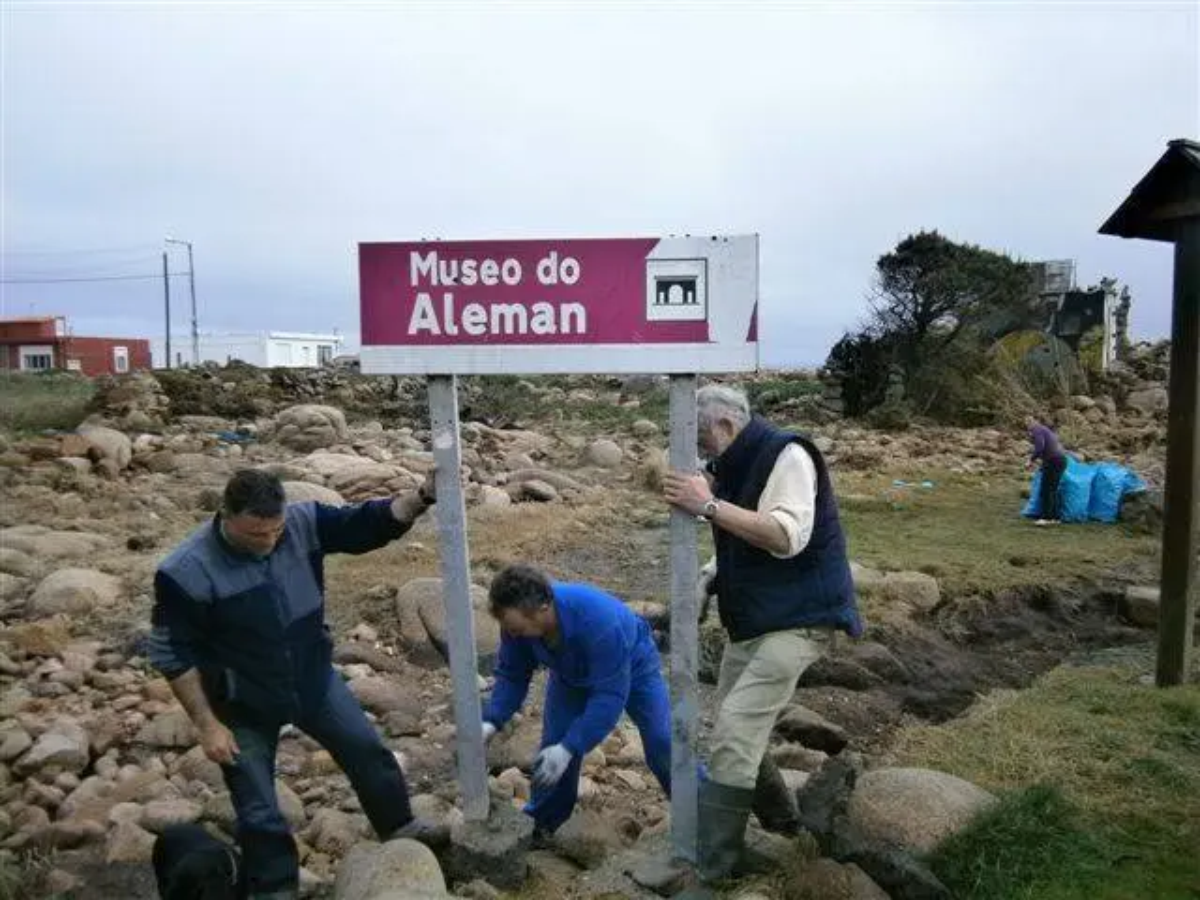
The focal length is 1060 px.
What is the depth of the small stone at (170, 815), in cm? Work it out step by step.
Edges: (140, 824), (200, 805)
Actual span ≈ 29.3 cm
Span in pixels = √((200 − 140)² + (824 − 805)²) = 63 px
Distance from the camera = focal length × actual span / span in pixels = 1060 × 29.3 / 63 = 493.0 cm
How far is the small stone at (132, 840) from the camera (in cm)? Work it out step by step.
Edges: (105, 843), (153, 843)
Actual span ≈ 20.7 cm
Span in pixels = 153 − 105 = 48 px
Distance from the camera = focal length × actual span / span in pixels = 1060 × 20.7 / 48 = 457.1 cm
